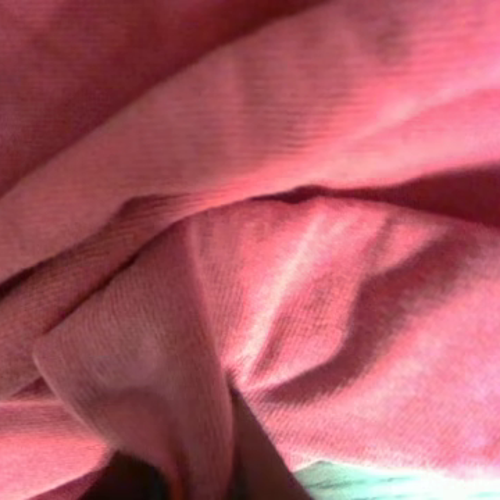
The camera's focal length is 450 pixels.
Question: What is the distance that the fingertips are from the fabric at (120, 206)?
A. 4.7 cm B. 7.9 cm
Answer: A

